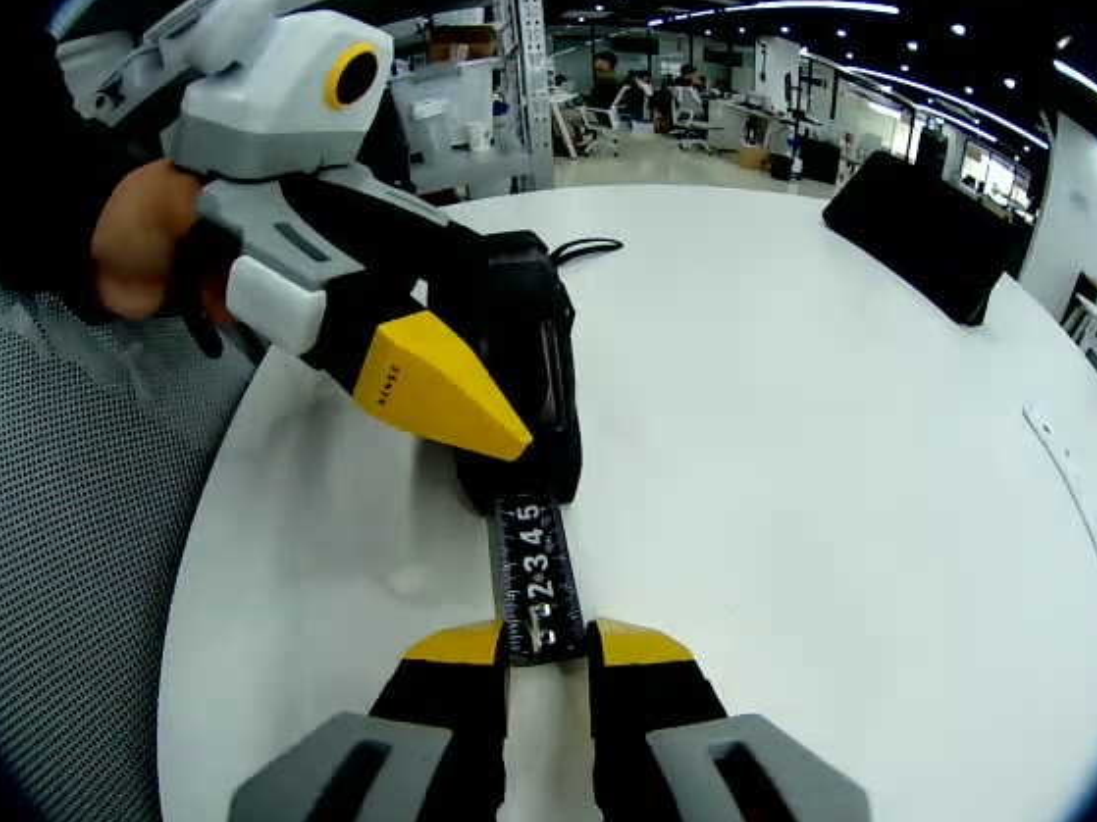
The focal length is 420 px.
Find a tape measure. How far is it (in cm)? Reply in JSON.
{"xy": [530, 562], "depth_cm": 12.7}
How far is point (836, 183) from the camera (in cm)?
332.5
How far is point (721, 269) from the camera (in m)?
0.28
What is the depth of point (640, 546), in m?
0.14
